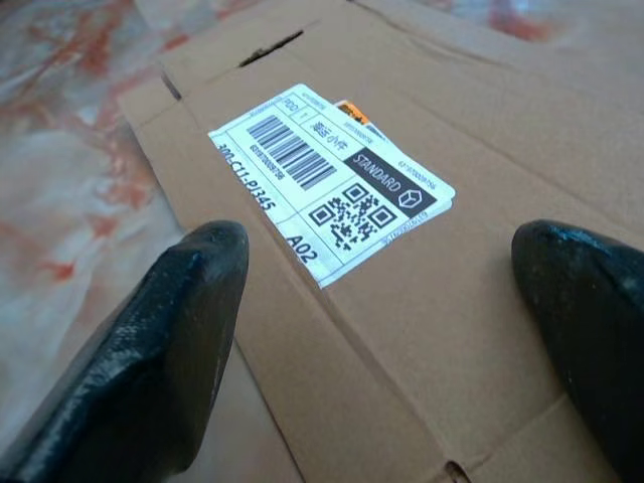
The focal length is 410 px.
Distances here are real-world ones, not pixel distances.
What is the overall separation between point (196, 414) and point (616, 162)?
0.421 ft

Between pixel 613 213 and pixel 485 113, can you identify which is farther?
pixel 485 113

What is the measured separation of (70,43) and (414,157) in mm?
336

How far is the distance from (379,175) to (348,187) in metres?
0.011

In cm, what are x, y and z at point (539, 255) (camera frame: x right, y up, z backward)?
(4.7, -0.4, -8.7)

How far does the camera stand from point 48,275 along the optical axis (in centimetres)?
15.7

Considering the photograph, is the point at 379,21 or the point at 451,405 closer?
the point at 451,405

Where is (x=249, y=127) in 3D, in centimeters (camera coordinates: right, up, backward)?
(-3.1, 4.7, -17.6)

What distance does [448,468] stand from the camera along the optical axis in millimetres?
80

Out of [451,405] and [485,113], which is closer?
[451,405]

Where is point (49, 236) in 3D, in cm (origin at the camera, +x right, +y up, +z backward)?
(-11.5, 0.0, -17.3)

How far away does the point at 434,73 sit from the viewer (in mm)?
171

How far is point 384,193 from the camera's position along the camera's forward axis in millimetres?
131

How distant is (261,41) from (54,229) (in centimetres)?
14.4

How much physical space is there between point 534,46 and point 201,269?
0.168 meters

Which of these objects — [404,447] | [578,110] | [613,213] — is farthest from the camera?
[578,110]

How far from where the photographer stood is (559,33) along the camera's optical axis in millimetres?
170

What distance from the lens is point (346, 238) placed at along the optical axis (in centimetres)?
12.3

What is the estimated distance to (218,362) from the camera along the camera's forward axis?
8.1 centimetres

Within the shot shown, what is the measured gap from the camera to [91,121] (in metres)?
0.232

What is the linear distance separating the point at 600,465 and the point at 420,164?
0.304ft

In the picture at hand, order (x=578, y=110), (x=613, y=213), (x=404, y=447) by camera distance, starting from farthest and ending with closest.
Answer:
(x=578, y=110), (x=613, y=213), (x=404, y=447)

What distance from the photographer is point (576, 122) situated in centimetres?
13.2
